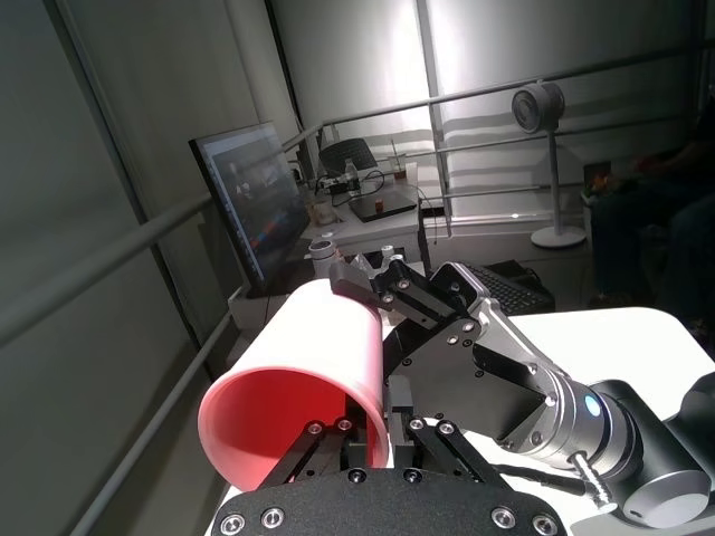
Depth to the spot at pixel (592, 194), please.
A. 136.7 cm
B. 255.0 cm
B.
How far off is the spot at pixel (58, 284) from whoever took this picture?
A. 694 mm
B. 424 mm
A.
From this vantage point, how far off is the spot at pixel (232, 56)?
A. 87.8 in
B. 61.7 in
A.
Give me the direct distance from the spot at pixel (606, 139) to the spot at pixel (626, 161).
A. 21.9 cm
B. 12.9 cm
A.
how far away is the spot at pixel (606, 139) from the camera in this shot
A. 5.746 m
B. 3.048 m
B.
